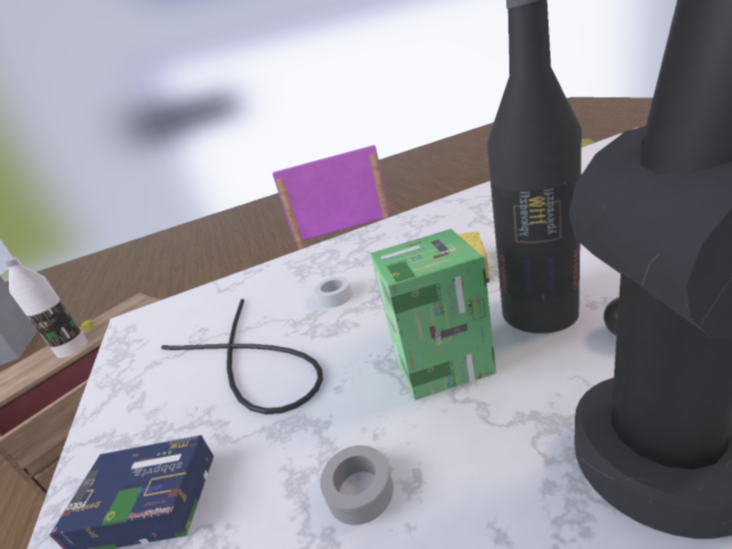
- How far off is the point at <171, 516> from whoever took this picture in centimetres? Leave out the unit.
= 30.2
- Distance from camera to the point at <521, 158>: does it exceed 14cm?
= Yep.
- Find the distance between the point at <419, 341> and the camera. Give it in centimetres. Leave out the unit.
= 35.1
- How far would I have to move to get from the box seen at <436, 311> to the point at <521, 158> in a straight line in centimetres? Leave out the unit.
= 14.1
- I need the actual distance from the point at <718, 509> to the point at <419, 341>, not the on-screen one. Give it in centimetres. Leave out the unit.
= 20.3
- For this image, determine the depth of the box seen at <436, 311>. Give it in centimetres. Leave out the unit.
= 34.2
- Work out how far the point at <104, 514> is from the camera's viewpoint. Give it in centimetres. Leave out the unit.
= 31.2
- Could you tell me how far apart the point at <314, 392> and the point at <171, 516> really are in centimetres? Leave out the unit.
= 15.3
